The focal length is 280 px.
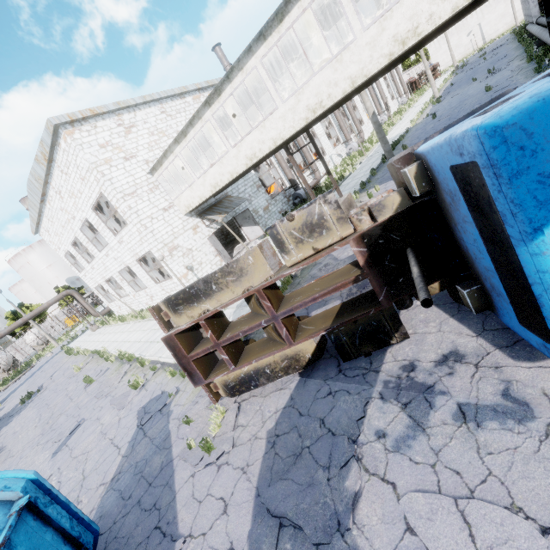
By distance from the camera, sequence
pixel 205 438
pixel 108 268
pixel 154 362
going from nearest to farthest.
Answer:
pixel 205 438 < pixel 154 362 < pixel 108 268

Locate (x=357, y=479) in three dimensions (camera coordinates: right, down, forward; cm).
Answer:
(109, 269, 363)

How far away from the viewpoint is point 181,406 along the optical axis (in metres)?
7.72

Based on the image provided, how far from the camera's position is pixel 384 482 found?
352 centimetres

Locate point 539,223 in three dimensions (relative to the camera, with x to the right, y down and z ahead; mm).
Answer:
(2293, -444, 2387)

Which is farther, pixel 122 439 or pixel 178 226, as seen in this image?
pixel 178 226

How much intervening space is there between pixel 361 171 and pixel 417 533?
2182 cm

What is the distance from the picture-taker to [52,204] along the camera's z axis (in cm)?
2003

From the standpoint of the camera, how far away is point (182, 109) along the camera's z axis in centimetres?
1836

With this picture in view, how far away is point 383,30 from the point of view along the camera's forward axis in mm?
7328

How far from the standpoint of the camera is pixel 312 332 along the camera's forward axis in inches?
215

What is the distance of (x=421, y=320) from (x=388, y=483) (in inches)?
118

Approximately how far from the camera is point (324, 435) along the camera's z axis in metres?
4.54

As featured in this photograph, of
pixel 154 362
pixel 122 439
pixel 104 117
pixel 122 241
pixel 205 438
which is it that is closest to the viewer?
pixel 205 438

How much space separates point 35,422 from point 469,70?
187 ft

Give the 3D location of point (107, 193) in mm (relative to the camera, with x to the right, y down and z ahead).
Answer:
(-9084, -4414, 14945)

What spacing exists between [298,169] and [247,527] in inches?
451

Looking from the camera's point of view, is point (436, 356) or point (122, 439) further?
point (122, 439)

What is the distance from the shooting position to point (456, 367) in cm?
424

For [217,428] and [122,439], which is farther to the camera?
[122,439]

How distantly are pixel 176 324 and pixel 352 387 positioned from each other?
158 inches

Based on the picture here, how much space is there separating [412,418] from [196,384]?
4.45m

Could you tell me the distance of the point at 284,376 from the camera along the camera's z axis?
600cm
